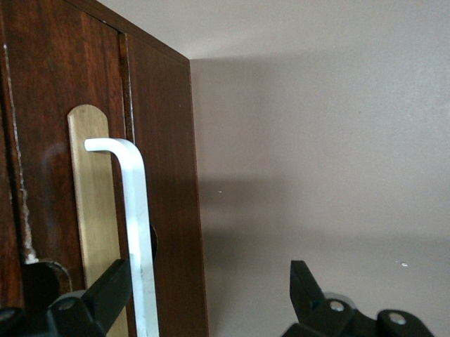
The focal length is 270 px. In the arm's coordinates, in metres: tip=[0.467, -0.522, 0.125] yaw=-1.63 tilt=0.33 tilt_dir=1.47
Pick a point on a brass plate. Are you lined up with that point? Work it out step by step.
Brass plate: pixel (88, 196)
Spot straight below the gripper: (259, 219)
Gap right in the picture ~ -0.066 m
Gap up in the picture ~ 0.049 m
Picture right, in the arm's axes = (cos(yaw), sin(yaw)) = (cos(-1.63), sin(-1.63)) = (-0.059, -0.998)
Picture up, in the arm's axes = (-sin(yaw), cos(yaw)) = (0.998, -0.059)
Move = gap right * picture right + gap up * picture up = -0.066 * (-0.059, -0.998) + 0.049 * (0.998, -0.059) = (0.053, 0.063) m
Target = tip + move = (0.467, -0.522) + (0.053, 0.063) = (0.520, -0.459) m
Distance to move = sqrt(0.053**2 + 0.063**2) = 0.082 m
Lined up (within 0.02 m)? 0.082 >= 0.02, so no
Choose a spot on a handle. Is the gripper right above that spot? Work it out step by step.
Handle: pixel (137, 211)
Spot straight below the gripper: (259, 219)
Gap right in the picture ~ -0.035 m
Gap up in the picture ~ 0.042 m
Picture right, in the arm's axes = (cos(yaw), sin(yaw)) = (cos(-1.63), sin(-1.63)) = (-0.059, -0.998)
Picture up, in the arm's axes = (-sin(yaw), cos(yaw)) = (0.998, -0.059)
Move = gap right * picture right + gap up * picture up = -0.035 * (-0.059, -0.998) + 0.042 * (0.998, -0.059) = (0.044, 0.032) m
Target = tip + move = (0.467, -0.522) + (0.044, 0.032) = (0.511, -0.490) m
Distance to move = sqrt(0.044**2 + 0.032**2) = 0.054 m
Lined up (within 0.02 m)? 0.054 >= 0.02, so no
